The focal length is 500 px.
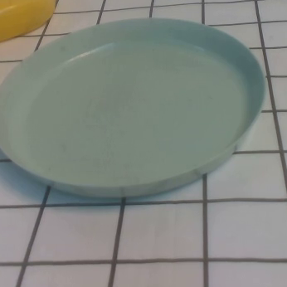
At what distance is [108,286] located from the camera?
0.264 meters

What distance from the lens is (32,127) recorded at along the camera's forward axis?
367mm

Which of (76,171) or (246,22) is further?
(246,22)

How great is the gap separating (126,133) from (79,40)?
12.0 cm

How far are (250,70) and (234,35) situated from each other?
2.92 inches

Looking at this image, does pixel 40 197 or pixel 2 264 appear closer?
pixel 2 264

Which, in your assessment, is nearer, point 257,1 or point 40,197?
point 40,197

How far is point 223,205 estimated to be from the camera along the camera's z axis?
0.961 feet

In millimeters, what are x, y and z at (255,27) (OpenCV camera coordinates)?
(99, -102, 438)

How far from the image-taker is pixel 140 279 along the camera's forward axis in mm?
263

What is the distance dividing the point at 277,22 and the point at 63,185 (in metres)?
0.252

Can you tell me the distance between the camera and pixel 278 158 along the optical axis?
315 millimetres

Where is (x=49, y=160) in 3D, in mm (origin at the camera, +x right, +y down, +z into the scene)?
(-62, 11, 338)

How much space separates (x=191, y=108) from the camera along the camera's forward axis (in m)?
0.360

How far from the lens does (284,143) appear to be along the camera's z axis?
1.067 ft

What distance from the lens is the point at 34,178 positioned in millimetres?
331

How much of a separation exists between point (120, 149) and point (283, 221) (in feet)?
0.383

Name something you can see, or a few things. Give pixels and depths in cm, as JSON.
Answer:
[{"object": "blue-green plate", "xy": [127, 104], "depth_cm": 37.4}]
